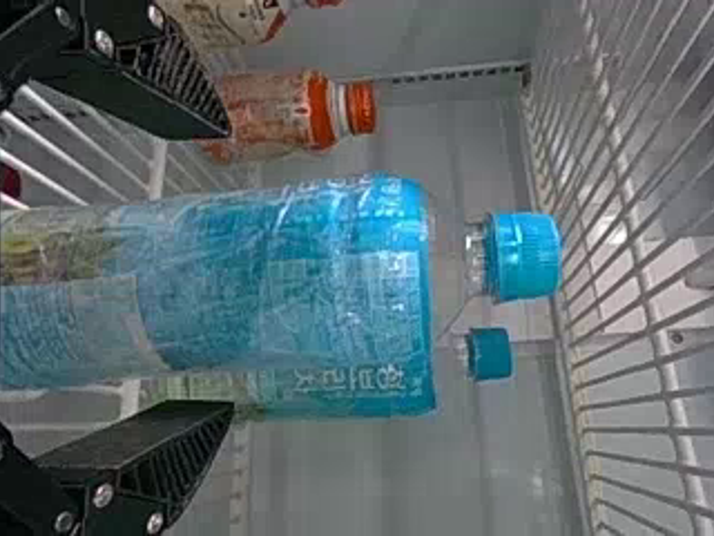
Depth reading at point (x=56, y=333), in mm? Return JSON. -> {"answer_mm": 157}
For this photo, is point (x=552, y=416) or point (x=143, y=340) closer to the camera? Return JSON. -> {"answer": "point (x=143, y=340)"}
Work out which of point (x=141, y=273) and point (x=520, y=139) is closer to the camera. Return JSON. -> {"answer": "point (x=141, y=273)"}
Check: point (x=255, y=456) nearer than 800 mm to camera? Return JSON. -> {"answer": true}
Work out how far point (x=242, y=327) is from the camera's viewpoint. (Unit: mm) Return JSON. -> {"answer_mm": 150}
